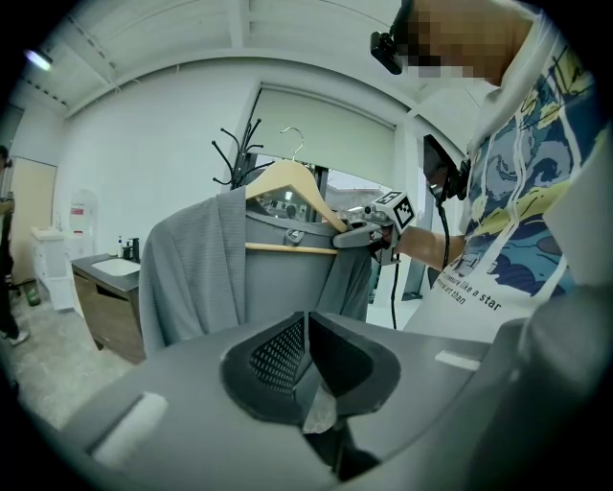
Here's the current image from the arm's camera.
need distance the spot at pixel (314, 228) to the spot at pixel (390, 159)
Answer in cm. Leave out the unit.
161.9
What's the 3D distance the spot at pixel (179, 209) to the spot at pixel (290, 272)? Answer in cm. Leave out the unit.
112.7
How far do you reckon the spot at pixel (326, 199) is from the garment located at (201, 272)? Answer in cm. Leave out the unit. Answer "unknown" if you can't see it.
126.7
